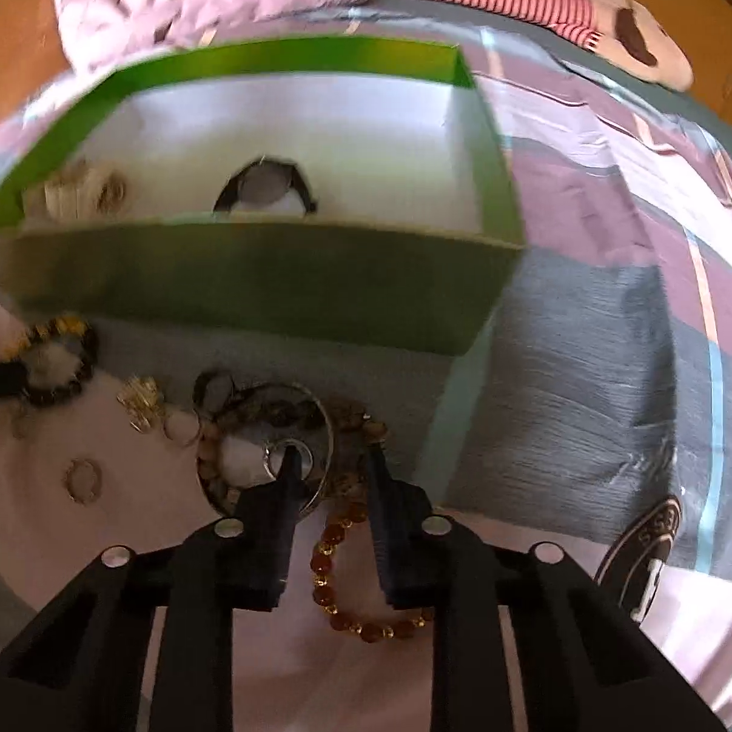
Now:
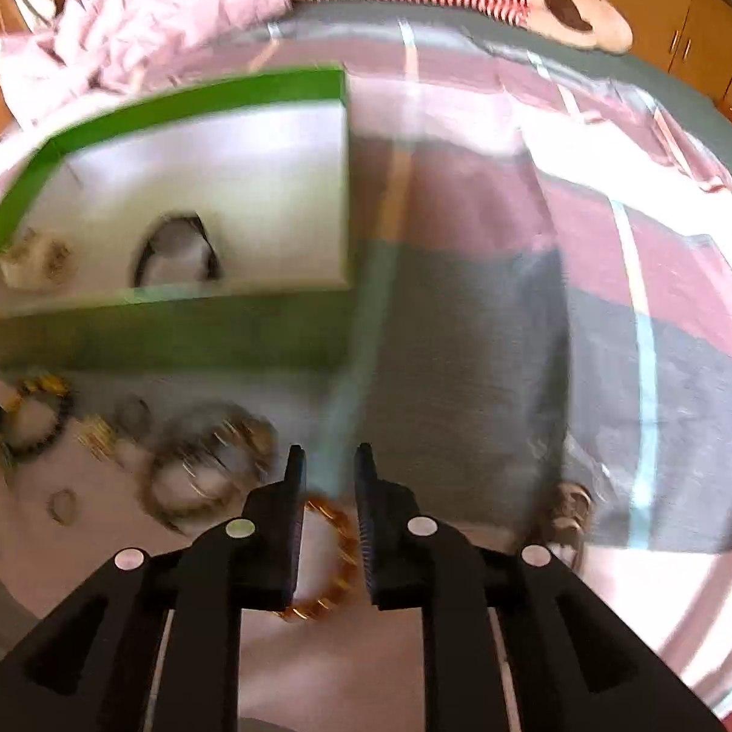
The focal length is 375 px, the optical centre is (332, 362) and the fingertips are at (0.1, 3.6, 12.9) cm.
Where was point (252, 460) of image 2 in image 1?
[358, 443]
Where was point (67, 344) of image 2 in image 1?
[117, 282]
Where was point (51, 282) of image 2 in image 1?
[102, 217]
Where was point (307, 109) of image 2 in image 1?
[408, 82]
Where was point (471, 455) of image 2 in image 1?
[579, 463]
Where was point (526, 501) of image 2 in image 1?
[624, 514]
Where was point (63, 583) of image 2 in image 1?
[63, 573]
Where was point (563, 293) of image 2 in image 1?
[666, 309]
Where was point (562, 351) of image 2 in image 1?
[668, 367]
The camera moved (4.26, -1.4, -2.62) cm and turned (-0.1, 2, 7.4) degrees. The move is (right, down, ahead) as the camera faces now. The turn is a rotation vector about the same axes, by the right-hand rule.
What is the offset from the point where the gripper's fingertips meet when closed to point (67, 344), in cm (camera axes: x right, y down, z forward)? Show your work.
Same point in image 1: (117, 282)
Lens distortion: too large to triangulate
Depth by eye ~ 16.4 cm
Right of the camera ~ -14.2 cm
Down from the camera ~ -1.0 cm
From the fingertips = (right, down, depth) - fingertips = (-14.2, -1.0, 16.4) - (0.1, 3.6, 12.9) = (-14.3, -4.6, 3.5) cm
Is that point where the fingertips would close? no
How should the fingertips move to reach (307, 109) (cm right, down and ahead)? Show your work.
Same point in image 1: (408, 82)
Lens distortion: too large to triangulate
Depth by eye ~ 23.9 cm
Right of the camera ~ -1.9 cm
Down from the camera ~ -19.4 cm
From the fingertips = (right, down, depth) - fingertips = (-1.9, -19.4, 23.9) - (0.1, 3.6, 12.9) = (-2.0, -23.0, 11.0) cm
Is that point where the fingertips would close? no
